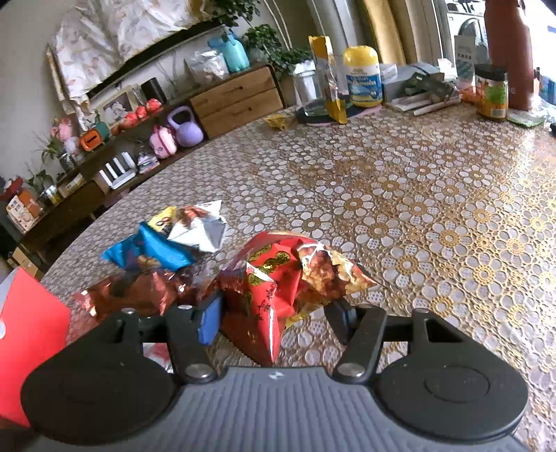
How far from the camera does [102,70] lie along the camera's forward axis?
1220mm

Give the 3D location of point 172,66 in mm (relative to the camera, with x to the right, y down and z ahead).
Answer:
(-716, -1153, 1441)

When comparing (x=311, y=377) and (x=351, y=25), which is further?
(x=351, y=25)

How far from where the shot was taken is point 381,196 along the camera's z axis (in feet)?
0.827

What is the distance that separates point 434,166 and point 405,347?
21.4 centimetres

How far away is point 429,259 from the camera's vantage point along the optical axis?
18.4 centimetres

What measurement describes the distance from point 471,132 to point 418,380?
383 millimetres

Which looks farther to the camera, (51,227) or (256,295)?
(51,227)

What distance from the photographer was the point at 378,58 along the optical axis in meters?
1.196

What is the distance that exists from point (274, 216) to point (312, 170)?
8.8 centimetres

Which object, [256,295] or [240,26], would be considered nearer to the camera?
[256,295]

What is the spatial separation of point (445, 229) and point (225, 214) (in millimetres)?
246

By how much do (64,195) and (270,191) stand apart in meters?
1.892

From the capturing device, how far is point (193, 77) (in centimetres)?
152.2

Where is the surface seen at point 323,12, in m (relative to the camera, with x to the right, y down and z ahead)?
(0.287, -1.306, 1.114)

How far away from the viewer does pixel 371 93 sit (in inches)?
14.94

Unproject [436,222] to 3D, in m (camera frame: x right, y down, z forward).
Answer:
(0.148, -0.009, 0.206)

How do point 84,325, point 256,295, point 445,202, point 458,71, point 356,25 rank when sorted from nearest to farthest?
point 256,295 < point 445,202 < point 84,325 < point 458,71 < point 356,25

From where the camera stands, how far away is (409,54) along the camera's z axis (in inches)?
43.72

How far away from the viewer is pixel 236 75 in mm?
1307

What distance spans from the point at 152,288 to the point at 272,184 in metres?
0.207

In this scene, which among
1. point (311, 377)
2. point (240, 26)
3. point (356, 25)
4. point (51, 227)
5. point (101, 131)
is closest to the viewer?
point (311, 377)

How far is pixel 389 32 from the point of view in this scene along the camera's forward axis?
105.3 centimetres
